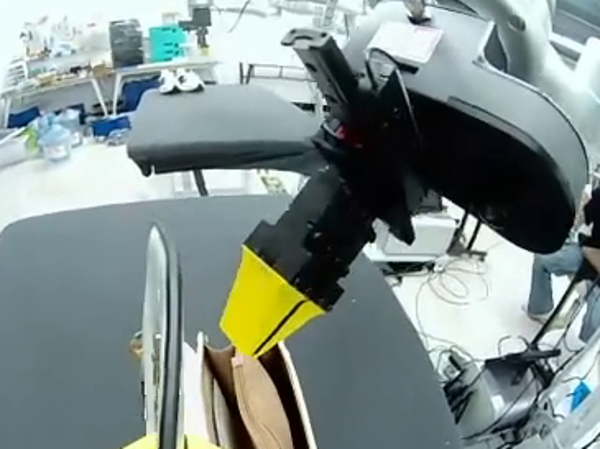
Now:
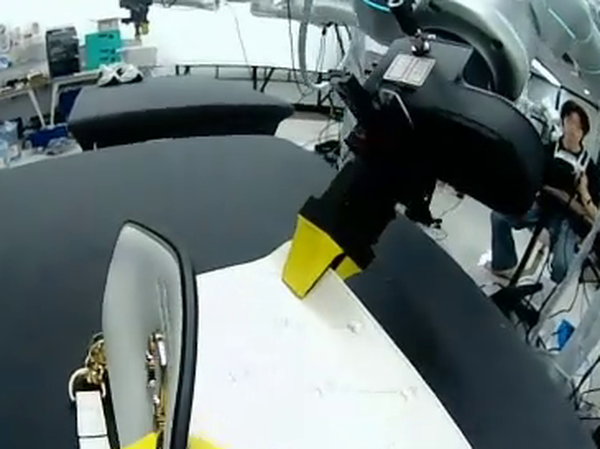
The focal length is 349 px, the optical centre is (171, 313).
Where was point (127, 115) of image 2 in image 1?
[183, 147]
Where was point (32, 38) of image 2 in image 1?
[95, 27]
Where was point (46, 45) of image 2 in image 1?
[110, 35]
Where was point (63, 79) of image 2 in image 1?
[126, 70]
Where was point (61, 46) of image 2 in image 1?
[125, 38]
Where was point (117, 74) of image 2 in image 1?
[179, 83]
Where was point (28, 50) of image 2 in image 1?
[92, 38]
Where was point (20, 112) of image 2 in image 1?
[83, 98]
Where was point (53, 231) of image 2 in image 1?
[112, 302]
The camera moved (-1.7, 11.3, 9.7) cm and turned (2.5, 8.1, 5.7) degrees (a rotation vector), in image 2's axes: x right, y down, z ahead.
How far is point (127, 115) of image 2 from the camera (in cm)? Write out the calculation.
Same point in image 1: (183, 147)
Lens distortion: too large to triangulate
Estimated depth ≈ 89.6 cm
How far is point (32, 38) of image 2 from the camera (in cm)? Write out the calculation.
Same point in image 1: (95, 27)
Lens distortion: too large to triangulate
Estimated depth ≈ 305.7 cm
